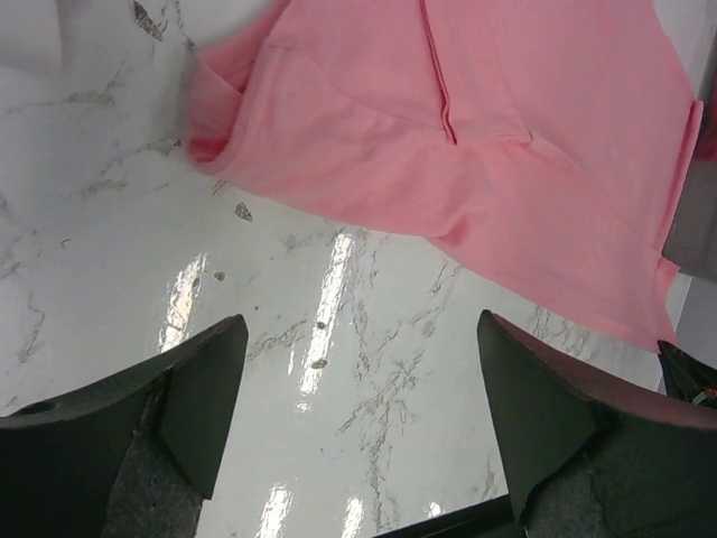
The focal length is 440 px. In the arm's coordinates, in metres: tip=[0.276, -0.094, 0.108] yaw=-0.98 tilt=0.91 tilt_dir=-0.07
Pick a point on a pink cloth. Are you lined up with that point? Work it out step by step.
Pink cloth: pixel (519, 133)
Going straight down, the gripper lands at: (245, 277)
Offset right in the picture: about 0.216 m
Offset up in the picture: about 0.081 m
Picture right, in the arm's axes = (cos(yaw), sin(yaw)) = (cos(-0.98), sin(-0.98)) = (0.557, -0.830)
Picture up, in the arm's axes = (-sin(yaw), cos(yaw)) = (0.830, 0.557)
Move = offset right * picture right + offset up * picture up = 0.216 * (0.557, -0.830) + 0.081 * (0.830, 0.557) = (0.188, -0.134) m
Goal = tip + move = (0.276, -0.094) + (0.188, -0.134) = (0.464, -0.228) m
Length of the move = sqrt(0.188^2 + (-0.134)^2) = 0.231 m
Lined up (within 0.02 m)? 0.231 >= 0.02, so no
